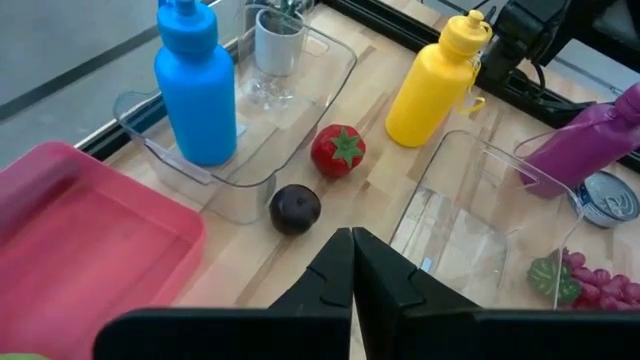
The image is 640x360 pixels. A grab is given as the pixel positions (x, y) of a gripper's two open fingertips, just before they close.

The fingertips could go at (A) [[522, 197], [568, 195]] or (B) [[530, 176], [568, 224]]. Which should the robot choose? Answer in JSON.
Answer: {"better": "A", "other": "slips"}

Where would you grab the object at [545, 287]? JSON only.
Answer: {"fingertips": [[540, 229], [563, 270]]}

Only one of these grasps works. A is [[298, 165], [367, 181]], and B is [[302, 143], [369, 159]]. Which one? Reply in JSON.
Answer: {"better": "B", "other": "slips"}

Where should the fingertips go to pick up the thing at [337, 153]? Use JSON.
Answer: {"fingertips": [[307, 137], [365, 170]]}

